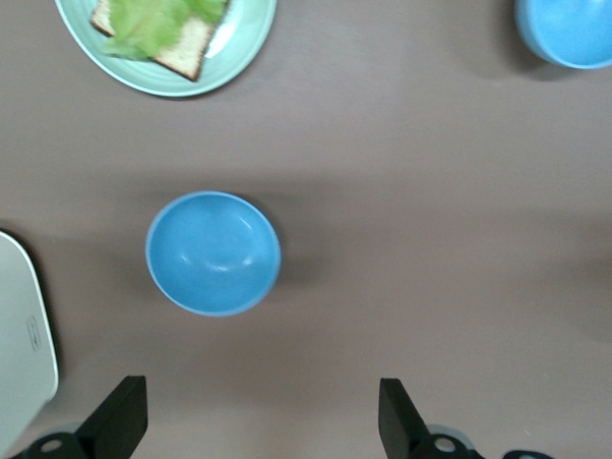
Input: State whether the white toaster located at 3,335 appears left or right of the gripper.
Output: Left
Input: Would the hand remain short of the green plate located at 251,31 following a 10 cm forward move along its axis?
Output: Yes
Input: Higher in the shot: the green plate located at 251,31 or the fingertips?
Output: The green plate located at 251,31
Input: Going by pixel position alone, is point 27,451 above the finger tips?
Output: No
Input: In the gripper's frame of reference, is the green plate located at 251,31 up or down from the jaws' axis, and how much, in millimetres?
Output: 244 mm up
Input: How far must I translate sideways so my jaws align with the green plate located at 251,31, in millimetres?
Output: 28 mm to the left
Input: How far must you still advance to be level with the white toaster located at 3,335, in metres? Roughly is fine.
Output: 0.21 m
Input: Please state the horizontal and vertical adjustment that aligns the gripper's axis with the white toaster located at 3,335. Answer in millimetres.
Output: 268 mm to the left; 51 mm down
